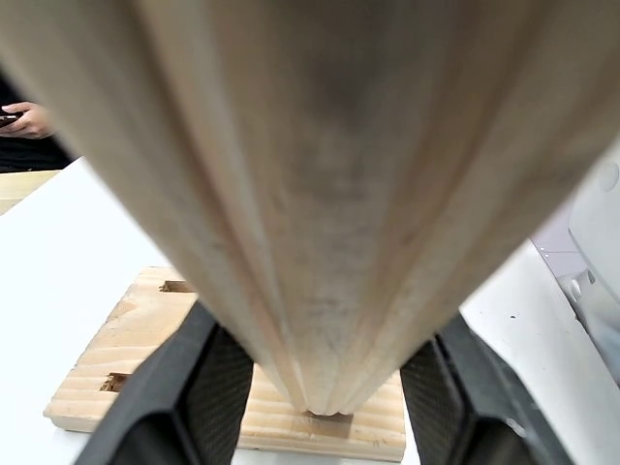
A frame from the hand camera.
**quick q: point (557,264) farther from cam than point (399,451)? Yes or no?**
yes

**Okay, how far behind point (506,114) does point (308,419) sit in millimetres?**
109 millimetres

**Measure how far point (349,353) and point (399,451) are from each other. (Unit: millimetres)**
93 millimetres

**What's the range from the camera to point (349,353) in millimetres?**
68 millimetres

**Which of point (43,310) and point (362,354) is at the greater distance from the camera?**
point (43,310)

